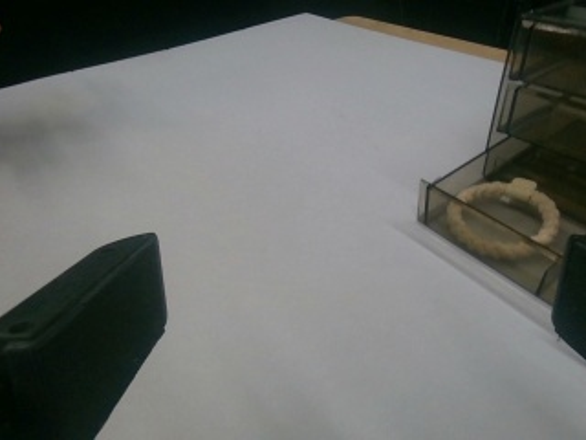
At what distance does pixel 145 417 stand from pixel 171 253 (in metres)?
0.097

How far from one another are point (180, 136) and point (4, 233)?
0.152 meters

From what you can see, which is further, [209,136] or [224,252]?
[209,136]

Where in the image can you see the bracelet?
[504,219]

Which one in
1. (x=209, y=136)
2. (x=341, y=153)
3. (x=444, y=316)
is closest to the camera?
(x=444, y=316)

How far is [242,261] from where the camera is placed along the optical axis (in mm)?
228

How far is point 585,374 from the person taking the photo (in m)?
0.155

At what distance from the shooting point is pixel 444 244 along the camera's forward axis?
22.0cm

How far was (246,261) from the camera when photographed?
0.748ft

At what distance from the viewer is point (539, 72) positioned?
20.5cm

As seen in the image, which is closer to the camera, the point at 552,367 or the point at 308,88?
the point at 552,367

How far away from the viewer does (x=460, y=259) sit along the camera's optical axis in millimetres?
210

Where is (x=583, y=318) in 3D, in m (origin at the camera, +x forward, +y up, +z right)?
(0.071, -0.018, 0.055)

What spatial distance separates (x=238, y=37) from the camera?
603 mm

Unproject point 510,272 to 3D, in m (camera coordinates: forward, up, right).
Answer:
(0.193, -0.026, 0.109)

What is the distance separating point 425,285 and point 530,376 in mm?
61

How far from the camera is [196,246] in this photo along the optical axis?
24.2 cm

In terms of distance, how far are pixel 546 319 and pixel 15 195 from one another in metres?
0.354
